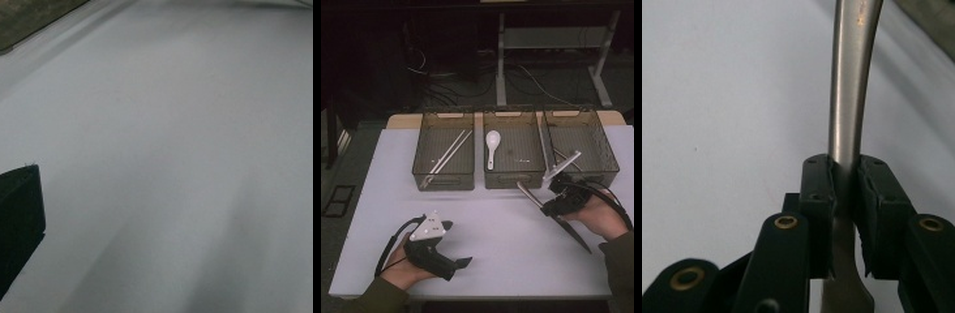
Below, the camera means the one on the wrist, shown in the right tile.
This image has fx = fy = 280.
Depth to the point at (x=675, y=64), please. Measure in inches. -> 6.6
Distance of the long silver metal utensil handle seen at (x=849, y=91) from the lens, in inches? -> 3.3
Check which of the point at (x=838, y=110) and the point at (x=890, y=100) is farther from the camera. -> point at (x=890, y=100)
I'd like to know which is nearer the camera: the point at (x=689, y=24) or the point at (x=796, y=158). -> point at (x=796, y=158)
